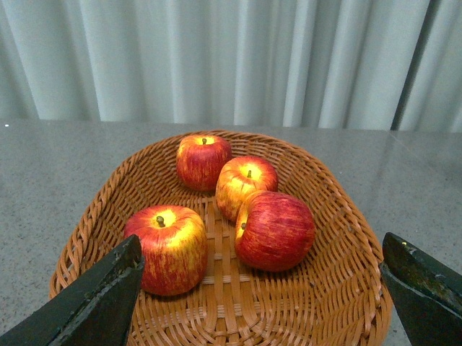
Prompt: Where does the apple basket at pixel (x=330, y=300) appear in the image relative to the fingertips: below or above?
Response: below

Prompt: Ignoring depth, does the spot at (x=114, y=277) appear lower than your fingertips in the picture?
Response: yes

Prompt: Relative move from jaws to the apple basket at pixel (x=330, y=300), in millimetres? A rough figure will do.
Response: 69 to the right, 124 down, 67 forward

